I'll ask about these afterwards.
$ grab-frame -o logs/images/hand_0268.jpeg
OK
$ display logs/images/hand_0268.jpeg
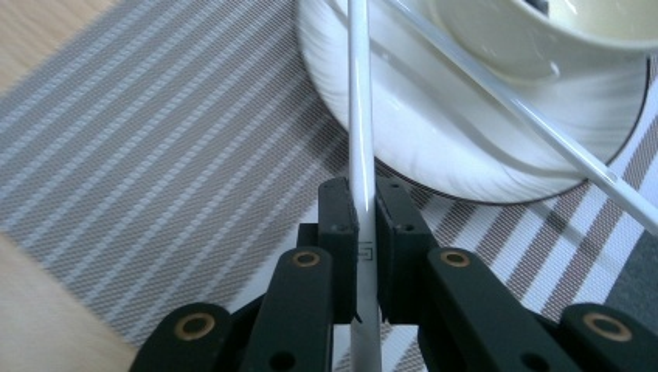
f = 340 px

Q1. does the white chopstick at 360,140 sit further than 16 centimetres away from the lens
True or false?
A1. False

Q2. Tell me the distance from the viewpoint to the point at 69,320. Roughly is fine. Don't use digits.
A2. Fifteen centimetres

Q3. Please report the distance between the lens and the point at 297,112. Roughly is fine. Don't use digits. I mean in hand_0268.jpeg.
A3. Eighteen centimetres

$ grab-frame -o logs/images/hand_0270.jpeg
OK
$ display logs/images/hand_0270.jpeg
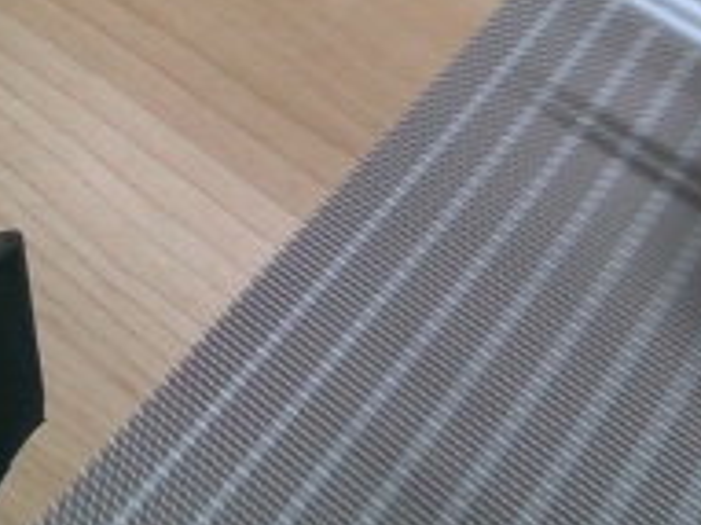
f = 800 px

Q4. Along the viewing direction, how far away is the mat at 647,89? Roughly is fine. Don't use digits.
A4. Twenty-one centimetres

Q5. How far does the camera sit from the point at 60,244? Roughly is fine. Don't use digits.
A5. Eighteen centimetres

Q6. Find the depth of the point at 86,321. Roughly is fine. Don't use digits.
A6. Eighteen centimetres

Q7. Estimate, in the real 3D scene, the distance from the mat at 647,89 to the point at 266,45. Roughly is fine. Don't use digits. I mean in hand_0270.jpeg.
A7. Ten centimetres

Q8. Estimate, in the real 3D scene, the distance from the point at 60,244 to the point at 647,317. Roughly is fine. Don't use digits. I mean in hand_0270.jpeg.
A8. Thirteen centimetres

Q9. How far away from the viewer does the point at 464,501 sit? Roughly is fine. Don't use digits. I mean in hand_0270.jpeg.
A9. Sixteen centimetres

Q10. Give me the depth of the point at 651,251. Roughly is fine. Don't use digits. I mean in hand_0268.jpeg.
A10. Eighteen centimetres

